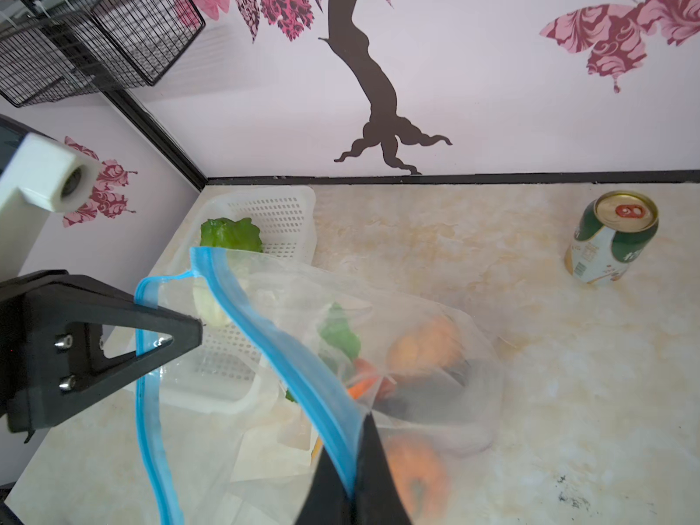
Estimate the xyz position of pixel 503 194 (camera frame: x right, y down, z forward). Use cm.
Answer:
(26.8, -11.3, 50.8)

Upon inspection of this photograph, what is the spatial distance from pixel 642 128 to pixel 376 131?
41.8 cm

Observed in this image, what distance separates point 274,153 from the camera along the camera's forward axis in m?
0.707

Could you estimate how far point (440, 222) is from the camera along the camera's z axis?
523 millimetres

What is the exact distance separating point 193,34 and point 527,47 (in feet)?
1.593

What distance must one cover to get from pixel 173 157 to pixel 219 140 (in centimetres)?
16.8

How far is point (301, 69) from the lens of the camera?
0.516 m

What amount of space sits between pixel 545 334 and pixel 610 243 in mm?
129

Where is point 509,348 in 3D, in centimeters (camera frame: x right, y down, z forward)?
(21.2, 10.6, 39.5)

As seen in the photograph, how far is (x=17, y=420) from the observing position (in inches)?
5.91

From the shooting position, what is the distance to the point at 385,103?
524 millimetres

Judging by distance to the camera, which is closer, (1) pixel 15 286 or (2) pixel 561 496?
(1) pixel 15 286

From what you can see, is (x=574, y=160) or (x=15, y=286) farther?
(x=574, y=160)

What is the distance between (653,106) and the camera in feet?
1.328

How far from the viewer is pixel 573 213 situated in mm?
452

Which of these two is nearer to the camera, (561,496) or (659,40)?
(561,496)

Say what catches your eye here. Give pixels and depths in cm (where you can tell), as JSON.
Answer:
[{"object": "carrot", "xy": [365, 384]}, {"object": "napa cabbage", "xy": [230, 234], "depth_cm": 51.7}, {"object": "drink can", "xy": [609, 236], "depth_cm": 31.8}]

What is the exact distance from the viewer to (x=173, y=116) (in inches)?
27.63
